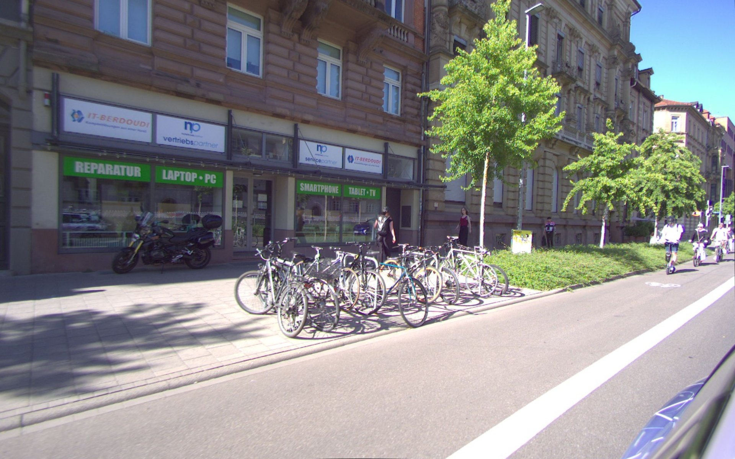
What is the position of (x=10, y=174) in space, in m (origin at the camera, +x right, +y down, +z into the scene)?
(-7.20, -0.99, 7.77)

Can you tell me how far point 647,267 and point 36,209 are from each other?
59.0ft

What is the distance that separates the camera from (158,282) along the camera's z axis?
24.4 feet

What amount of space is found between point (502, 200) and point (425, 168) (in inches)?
259

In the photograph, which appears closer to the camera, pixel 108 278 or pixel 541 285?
pixel 108 278

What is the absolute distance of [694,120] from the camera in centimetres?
4829

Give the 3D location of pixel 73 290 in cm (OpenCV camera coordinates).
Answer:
(-501, 109, 658)

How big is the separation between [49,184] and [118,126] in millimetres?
1833

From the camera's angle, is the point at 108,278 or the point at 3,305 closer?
the point at 3,305

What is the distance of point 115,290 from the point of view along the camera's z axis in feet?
21.9

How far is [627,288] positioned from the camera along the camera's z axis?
31.2ft

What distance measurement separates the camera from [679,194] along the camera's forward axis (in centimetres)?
2269

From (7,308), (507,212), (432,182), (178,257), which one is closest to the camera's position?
(7,308)

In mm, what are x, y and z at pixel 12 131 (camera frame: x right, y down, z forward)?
(-7070, -1822, 7667)

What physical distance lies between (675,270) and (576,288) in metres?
7.61

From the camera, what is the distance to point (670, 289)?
928cm

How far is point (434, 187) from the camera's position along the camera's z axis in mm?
15773

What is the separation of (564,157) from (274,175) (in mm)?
19070

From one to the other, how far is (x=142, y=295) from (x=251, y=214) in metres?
5.47

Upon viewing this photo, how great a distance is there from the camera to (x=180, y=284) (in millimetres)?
7335

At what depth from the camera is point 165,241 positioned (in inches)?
336

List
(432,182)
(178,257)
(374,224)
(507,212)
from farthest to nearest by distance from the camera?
1. (507,212)
2. (432,182)
3. (374,224)
4. (178,257)
